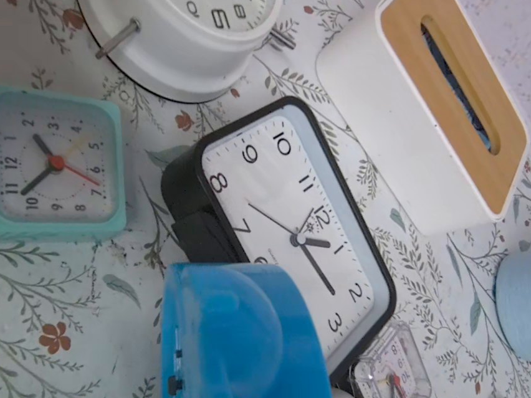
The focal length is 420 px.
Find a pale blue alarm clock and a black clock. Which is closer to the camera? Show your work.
Pale blue alarm clock: at (47, 138), depth: about 18.5 cm
Black clock: at (258, 198), depth: about 24.1 cm
Compare the depths: 18.5 < 24.1
Closer: pale blue alarm clock
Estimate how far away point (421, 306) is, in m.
0.353
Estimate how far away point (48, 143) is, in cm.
18.5
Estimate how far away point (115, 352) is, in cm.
21.4
